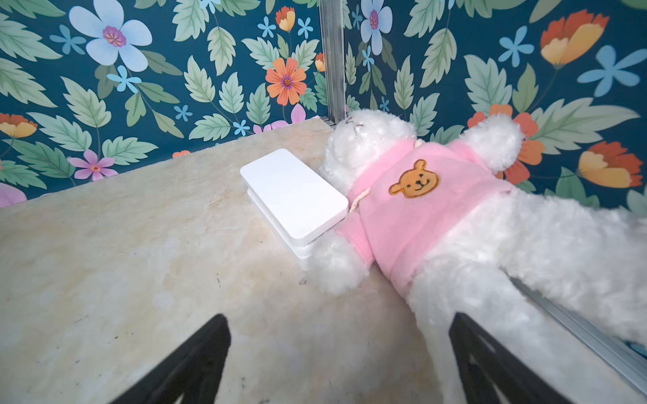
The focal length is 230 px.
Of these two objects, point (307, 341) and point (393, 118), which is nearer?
point (307, 341)

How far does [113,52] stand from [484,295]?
21.16 inches

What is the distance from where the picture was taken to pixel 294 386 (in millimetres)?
164

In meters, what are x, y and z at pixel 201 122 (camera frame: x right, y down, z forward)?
(-0.256, -0.134, 0.436)

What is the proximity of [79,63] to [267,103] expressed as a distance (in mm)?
275

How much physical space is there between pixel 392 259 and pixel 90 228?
391 millimetres

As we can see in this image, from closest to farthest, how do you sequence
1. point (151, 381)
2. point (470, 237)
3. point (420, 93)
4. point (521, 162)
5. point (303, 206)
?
point (151, 381) → point (470, 237) → point (303, 206) → point (521, 162) → point (420, 93)

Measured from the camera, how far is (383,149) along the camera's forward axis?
222 mm

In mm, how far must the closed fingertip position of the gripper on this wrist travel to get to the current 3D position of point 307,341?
109

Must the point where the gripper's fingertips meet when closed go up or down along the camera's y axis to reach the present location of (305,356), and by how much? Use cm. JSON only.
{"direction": "down", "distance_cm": 6.6}

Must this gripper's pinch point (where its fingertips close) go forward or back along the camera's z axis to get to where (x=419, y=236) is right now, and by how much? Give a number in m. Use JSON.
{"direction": "forward", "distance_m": 0.074}

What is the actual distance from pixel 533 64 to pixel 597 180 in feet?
0.38

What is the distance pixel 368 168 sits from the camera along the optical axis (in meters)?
0.23

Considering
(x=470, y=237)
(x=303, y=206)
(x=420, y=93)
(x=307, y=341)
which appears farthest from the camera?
(x=420, y=93)

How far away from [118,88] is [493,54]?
53.6 centimetres

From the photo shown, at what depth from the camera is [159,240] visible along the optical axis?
10.90 inches

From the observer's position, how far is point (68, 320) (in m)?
0.21

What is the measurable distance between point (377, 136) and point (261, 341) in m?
0.20

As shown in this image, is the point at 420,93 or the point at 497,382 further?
the point at 420,93

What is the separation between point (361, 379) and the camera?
16.4 centimetres

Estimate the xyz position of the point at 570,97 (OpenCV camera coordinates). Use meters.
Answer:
(0.211, -0.083, 0.201)

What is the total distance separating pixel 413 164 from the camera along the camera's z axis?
0.21m

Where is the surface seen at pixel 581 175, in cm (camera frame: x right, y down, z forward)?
(22.7, -1.8, 20.7)

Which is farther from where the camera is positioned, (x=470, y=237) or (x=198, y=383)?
(x=470, y=237)

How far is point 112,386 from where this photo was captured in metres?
0.17

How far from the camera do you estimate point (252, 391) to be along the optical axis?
16.4cm

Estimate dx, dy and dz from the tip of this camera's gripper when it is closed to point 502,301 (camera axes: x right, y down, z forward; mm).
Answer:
(93, 3, 30)
